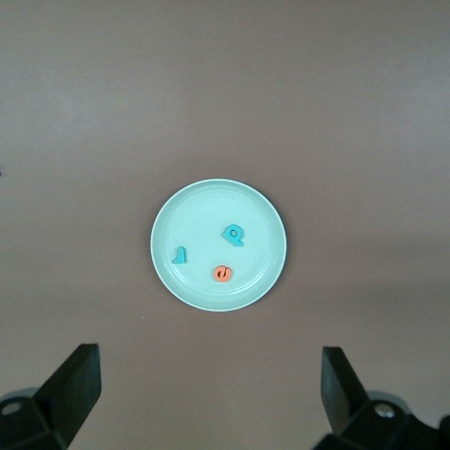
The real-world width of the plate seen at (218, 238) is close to 19.7 cm.
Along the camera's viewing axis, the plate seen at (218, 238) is 56.8 cm out.
